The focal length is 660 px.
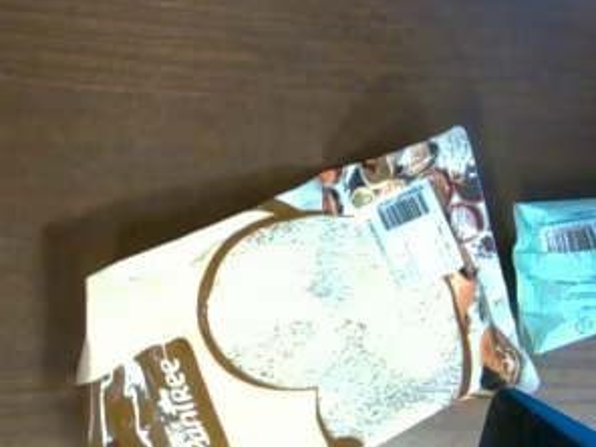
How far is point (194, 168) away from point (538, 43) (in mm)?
205

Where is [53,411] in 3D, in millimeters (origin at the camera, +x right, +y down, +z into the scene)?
(-121, 94, 312)

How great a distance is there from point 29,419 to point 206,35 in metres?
0.211

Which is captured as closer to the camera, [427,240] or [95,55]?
[95,55]

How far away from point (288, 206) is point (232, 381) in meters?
0.091

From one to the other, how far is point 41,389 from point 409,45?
26.1 cm

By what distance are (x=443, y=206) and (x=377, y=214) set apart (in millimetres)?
34

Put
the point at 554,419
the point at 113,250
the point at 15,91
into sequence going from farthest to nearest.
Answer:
the point at 113,250
the point at 15,91
the point at 554,419

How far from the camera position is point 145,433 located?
1.005 feet

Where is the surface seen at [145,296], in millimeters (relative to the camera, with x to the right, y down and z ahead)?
(-71, 35, 300)

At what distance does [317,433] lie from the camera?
337 millimetres

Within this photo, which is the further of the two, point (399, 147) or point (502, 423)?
point (399, 147)

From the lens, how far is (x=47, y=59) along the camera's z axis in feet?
0.969

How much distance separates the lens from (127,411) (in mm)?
302

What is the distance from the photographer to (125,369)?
29.9 cm

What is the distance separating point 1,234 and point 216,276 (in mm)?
106

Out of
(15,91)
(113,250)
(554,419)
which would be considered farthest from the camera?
(113,250)

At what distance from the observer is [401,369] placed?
1.161 feet

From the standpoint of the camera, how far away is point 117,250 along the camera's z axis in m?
0.316

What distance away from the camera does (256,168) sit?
338mm

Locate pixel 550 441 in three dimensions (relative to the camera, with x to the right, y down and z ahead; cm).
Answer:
(3.0, 2.7, 8.9)

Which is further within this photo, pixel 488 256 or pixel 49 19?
pixel 488 256

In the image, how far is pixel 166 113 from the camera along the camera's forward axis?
1.044 feet
